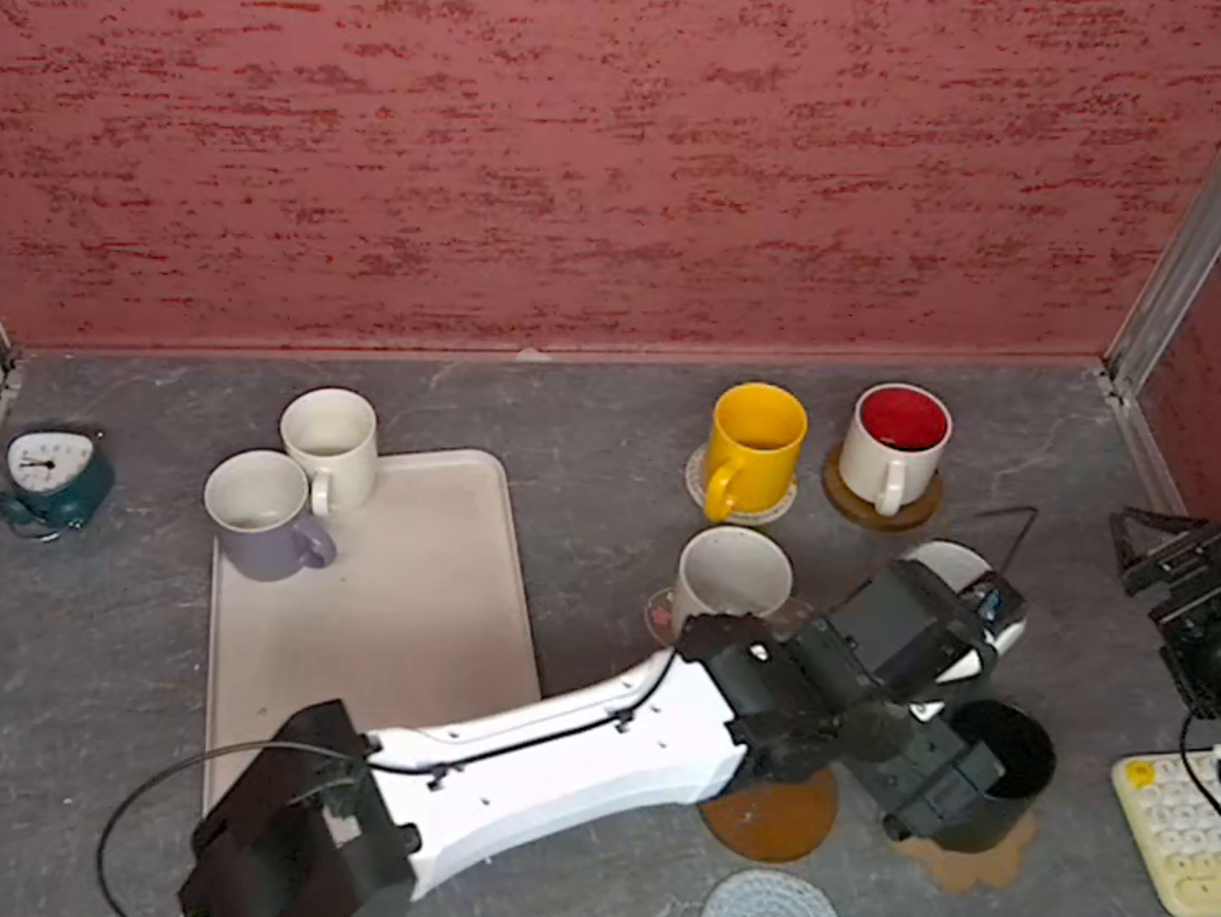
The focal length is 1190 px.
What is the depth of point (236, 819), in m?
0.530
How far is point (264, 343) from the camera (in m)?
1.273
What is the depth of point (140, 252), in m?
1.174
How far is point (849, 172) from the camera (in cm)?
108.6
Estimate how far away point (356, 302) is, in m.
1.217
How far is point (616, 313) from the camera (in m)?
1.228
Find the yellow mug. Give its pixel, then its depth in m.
(757, 430), 1.082 m
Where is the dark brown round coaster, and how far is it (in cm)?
(833, 486), 112.6 cm
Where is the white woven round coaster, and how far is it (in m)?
(696, 466), 1.135 m
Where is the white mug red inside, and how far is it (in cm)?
(892, 455), 105.1 cm
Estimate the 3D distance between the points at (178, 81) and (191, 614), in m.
0.461
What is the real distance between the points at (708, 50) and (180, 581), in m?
0.646
